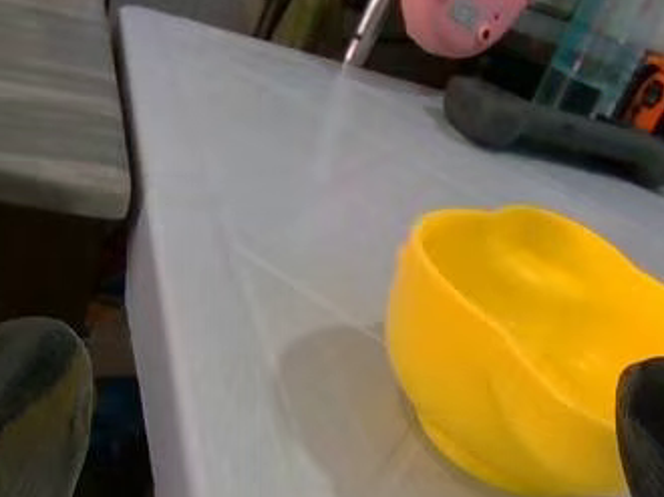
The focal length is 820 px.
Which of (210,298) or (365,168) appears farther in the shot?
(365,168)

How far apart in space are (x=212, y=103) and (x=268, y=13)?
0.45m

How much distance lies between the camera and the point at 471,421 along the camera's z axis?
0.734 ft

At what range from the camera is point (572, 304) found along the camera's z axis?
302mm

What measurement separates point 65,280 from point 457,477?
206 mm

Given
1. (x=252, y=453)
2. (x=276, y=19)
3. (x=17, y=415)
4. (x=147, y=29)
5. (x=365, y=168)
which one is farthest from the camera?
(x=276, y=19)

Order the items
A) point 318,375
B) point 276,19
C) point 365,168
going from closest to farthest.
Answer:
point 318,375, point 365,168, point 276,19

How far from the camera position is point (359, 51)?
2.342 feet

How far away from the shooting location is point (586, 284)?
0.30 metres

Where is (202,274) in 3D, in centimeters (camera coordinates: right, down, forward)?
(-4.8, 1.0, 30.2)

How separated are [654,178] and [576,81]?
11.7 centimetres

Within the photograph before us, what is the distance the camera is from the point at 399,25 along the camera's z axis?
721 millimetres

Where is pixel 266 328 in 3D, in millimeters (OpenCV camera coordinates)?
(-23, 28, 282)

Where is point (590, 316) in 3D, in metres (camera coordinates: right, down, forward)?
(0.094, 0.025, 0.299)

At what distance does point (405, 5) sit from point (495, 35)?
0.09 m

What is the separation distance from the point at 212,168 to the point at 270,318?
13.2 centimetres

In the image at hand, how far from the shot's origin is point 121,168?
0.36 meters

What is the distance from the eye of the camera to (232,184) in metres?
0.39

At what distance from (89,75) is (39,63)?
1.06 inches

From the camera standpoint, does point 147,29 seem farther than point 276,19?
No

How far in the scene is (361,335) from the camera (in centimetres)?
29.9

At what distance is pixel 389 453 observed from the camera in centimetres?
24.3

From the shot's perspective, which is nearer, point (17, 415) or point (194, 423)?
point (17, 415)
